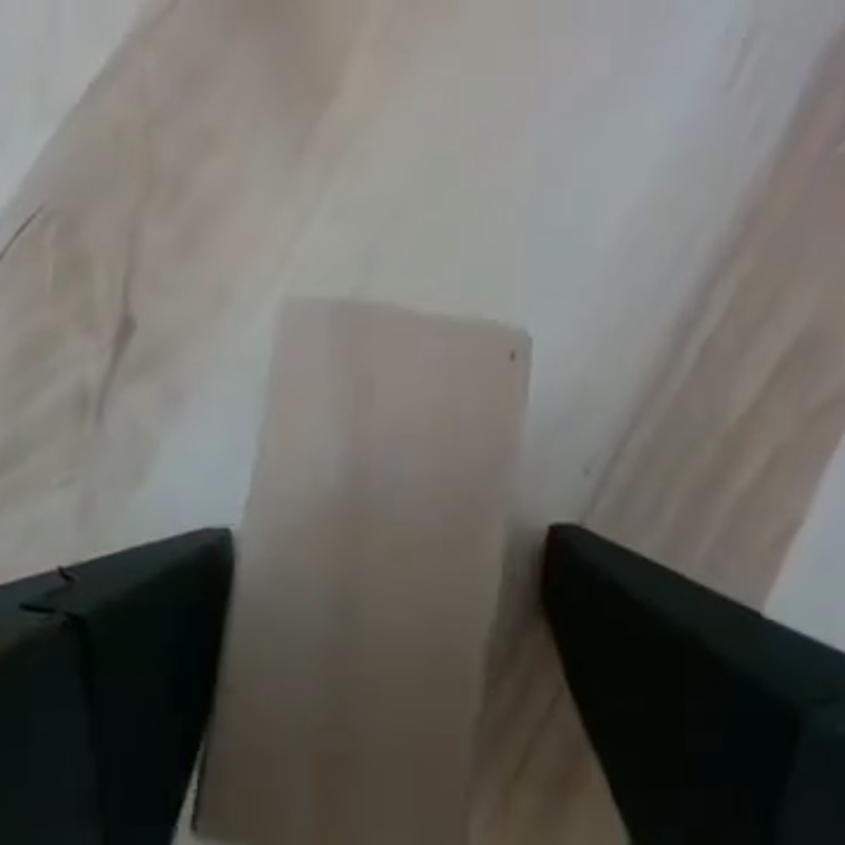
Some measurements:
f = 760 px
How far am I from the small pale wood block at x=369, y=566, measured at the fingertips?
8 mm

